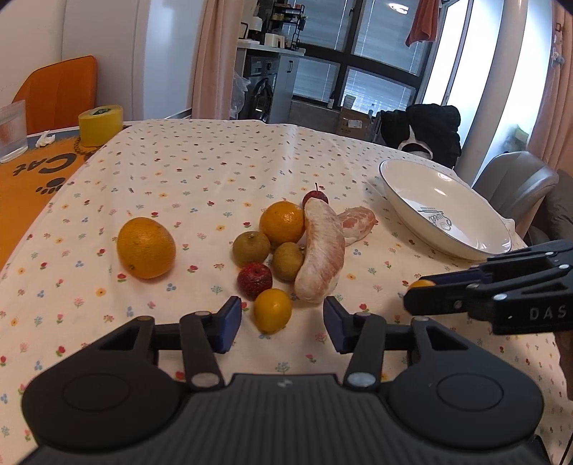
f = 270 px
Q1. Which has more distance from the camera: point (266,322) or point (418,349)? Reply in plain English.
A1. Point (266,322) lies farther out.

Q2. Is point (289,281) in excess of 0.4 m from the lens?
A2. No

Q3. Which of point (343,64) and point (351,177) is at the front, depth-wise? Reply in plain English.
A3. Point (351,177) is the nearer one.

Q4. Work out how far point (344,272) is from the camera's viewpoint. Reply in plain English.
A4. That's 0.215 m.

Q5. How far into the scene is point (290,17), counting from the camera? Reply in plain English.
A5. About 1.986 m from the camera.

